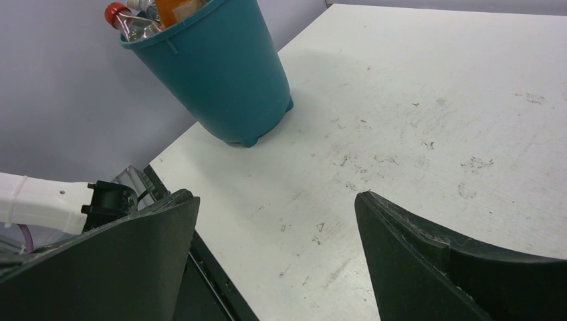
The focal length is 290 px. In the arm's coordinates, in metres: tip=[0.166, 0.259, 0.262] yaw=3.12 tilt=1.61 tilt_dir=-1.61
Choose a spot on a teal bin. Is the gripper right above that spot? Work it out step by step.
Teal bin: pixel (211, 57)
Where the gripper would land: (370, 318)
Error right in the image ≈ -0.134 m
Error up in the image ≈ 0.324 m
Image right, in the arm's axes = (cos(yaw), sin(yaw)) = (cos(3.12), sin(3.12)) = (-1.000, 0.022)
Image up, in the arm's axes = (-sin(yaw), cos(yaw)) = (-0.022, -1.000)
Move = error right · image right + error up · image up = -0.134 · (-1.000, 0.022) + 0.324 · (-0.022, -1.000) = (0.127, -0.327) m
Target = tip + move = (0.166, 0.259) + (0.127, -0.327) = (0.293, -0.068) m
Distance to move = √(0.127² + (-0.327)²) = 0.351 m
Lined up (within 0.02 m)? 0.351 ≥ 0.02, so no
